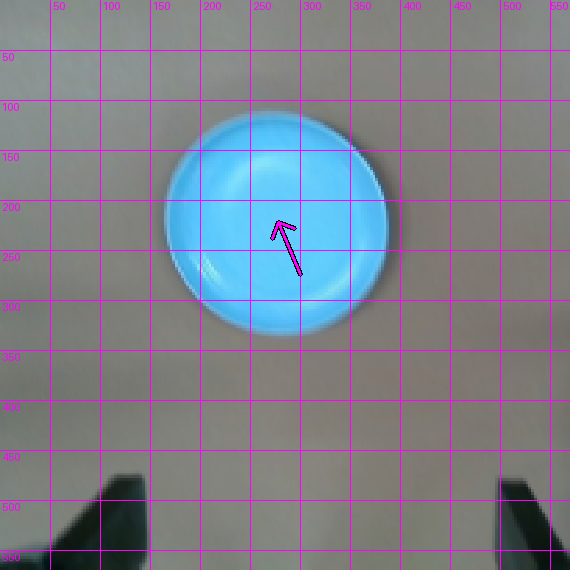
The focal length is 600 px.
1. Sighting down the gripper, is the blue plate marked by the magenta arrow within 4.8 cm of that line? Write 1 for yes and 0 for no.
0
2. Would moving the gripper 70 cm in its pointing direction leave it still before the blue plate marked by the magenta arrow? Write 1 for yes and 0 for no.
0
